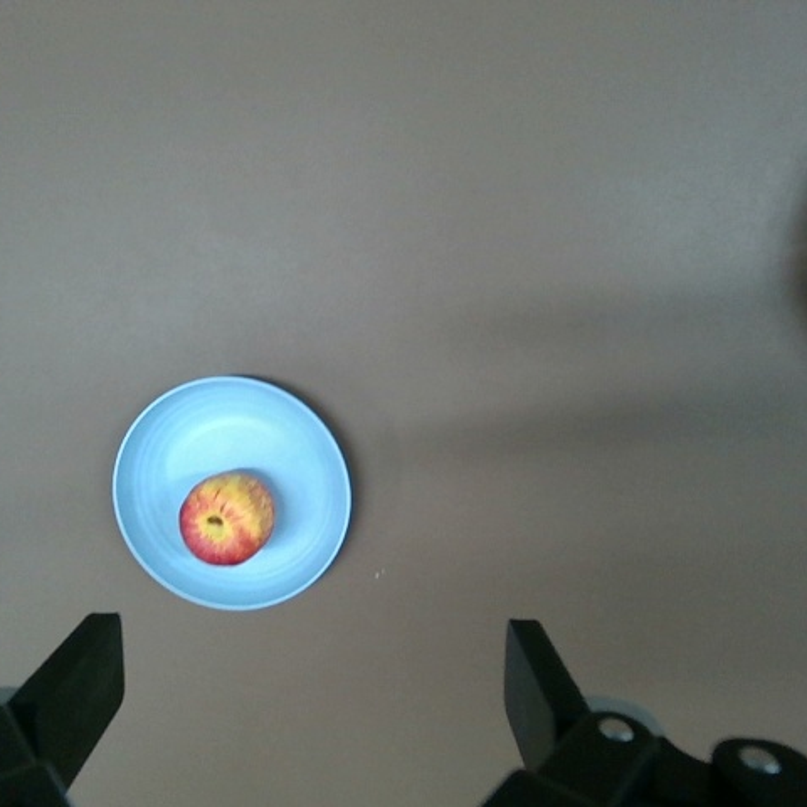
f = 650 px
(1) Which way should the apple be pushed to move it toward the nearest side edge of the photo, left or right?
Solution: Left
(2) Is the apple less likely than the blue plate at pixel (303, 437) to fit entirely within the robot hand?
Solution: No
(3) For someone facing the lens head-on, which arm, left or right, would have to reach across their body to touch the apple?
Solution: Left
